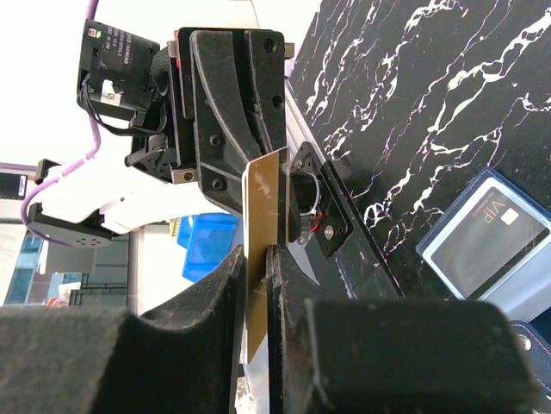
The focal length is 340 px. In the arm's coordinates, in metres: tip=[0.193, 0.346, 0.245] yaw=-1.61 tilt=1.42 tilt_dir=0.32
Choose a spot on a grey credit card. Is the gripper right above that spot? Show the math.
Grey credit card: at (498, 233)
Going straight down, the gripper lands at: (535, 271)
Offset right in the image ≈ -0.019 m
Offset up in the image ≈ 0.031 m
Image right, in the arm's axes = (cos(yaw), sin(yaw)) = (cos(-1.61), sin(-1.61)) = (-0.039, -0.999)
Image up, in the arm's axes = (-sin(yaw), cos(yaw)) = (0.999, -0.039)
Move = offset right × image right + offset up × image up = -0.019 × (-0.039, -0.999) + 0.031 × (0.999, -0.039) = (0.032, 0.018) m
Target = tip + move = (0.193, 0.346) + (0.032, 0.018) = (0.225, 0.364) m
Distance to move = √(0.032² + 0.018²) = 0.037 m
Lined up (within 0.02 m)? 0.037 ≥ 0.02, so no
